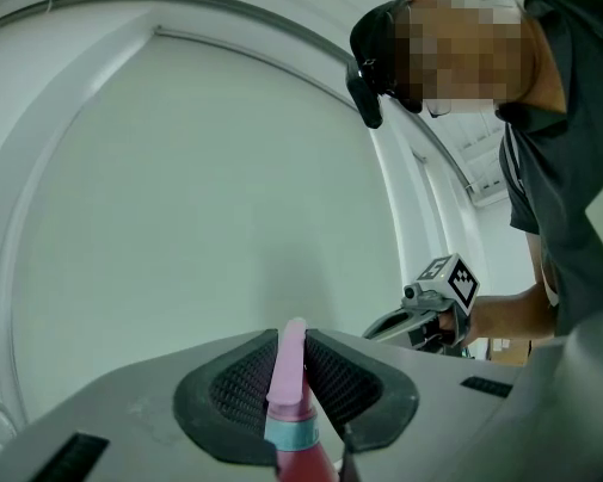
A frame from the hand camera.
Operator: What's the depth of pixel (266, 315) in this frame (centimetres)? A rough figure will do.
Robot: 48 cm.
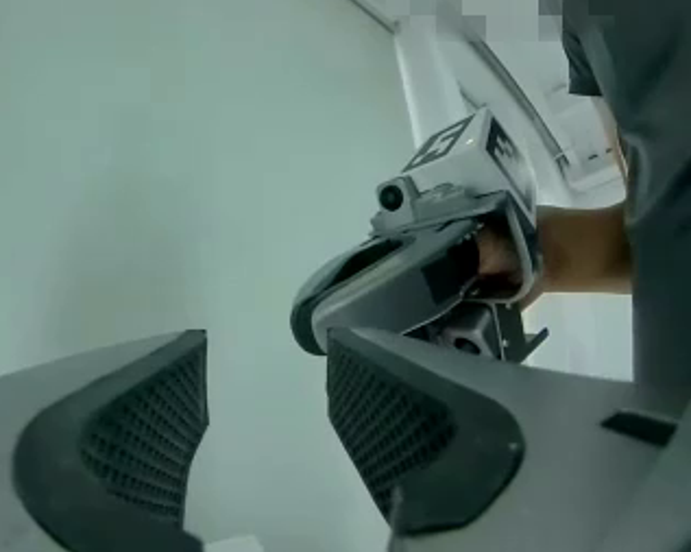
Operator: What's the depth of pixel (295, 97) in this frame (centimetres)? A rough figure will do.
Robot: 81 cm.
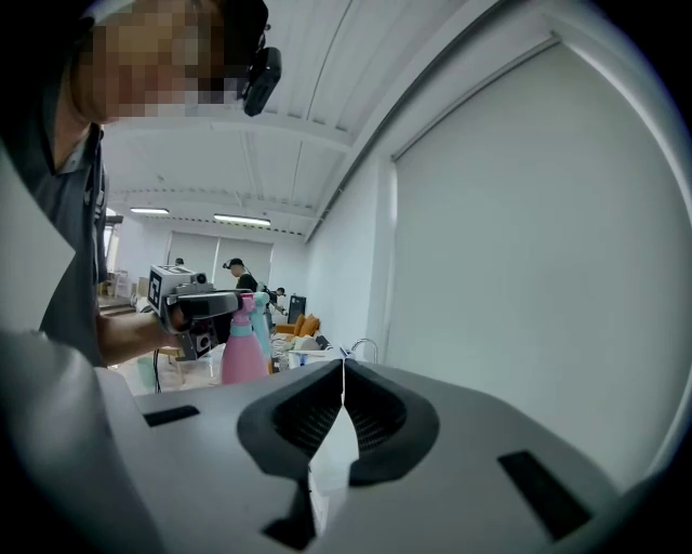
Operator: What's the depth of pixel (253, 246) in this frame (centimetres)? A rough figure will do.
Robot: 404 cm.
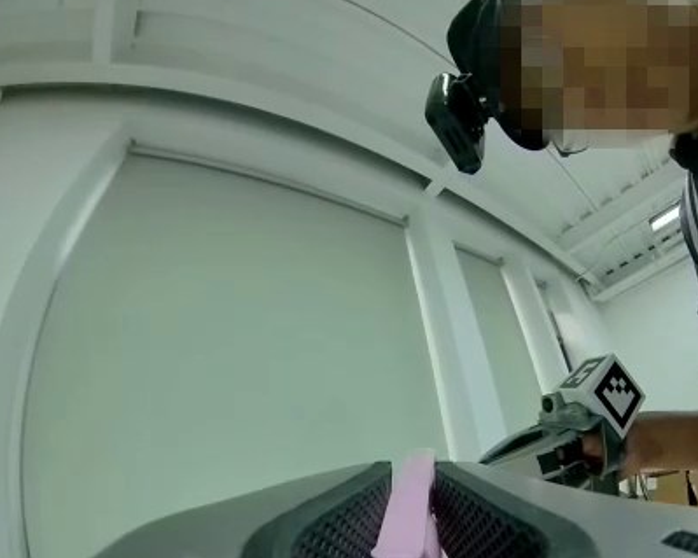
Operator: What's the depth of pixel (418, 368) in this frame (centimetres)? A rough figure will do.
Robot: 109 cm.
